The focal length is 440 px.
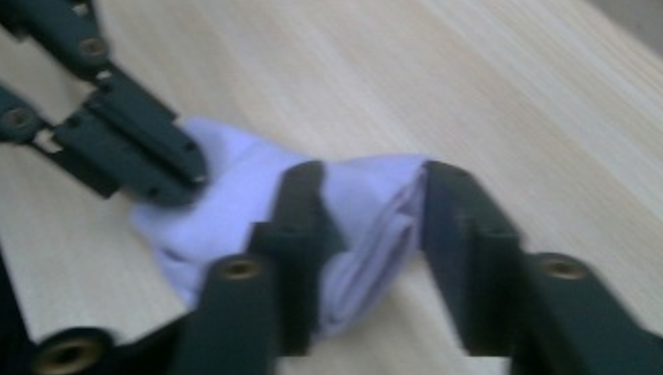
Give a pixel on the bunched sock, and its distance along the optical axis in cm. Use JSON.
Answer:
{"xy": [235, 188], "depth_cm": 11.6}

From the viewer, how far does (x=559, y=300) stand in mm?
61

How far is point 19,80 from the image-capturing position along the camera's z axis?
0.188 m

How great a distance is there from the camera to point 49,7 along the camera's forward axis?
107 millimetres

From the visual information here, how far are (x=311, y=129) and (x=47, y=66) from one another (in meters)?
0.122

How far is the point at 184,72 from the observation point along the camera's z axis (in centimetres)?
18.3

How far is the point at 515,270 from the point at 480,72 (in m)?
0.120

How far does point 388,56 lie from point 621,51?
9.2 cm

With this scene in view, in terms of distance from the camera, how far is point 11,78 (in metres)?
0.188

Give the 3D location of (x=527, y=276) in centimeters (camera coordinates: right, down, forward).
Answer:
(3.0, 1.3, 6.8)

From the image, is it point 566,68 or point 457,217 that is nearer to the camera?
point 457,217

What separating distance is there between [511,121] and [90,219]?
159 mm

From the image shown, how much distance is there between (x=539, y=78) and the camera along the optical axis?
17.0cm

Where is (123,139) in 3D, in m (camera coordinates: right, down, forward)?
(-0.055, -0.013, 0.117)

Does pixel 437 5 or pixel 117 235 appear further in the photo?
pixel 437 5

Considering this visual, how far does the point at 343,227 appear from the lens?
0.095 m

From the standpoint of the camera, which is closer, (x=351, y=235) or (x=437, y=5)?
(x=351, y=235)

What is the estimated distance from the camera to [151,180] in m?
0.119
